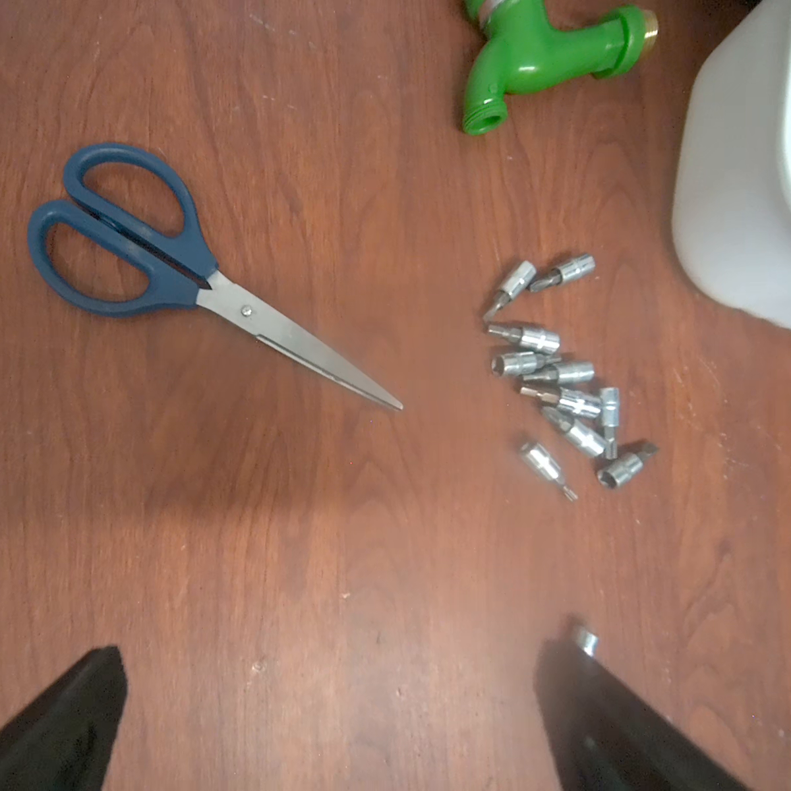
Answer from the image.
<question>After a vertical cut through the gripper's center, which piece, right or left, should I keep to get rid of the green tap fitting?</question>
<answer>left</answer>
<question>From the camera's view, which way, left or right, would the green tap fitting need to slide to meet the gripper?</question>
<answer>left</answer>
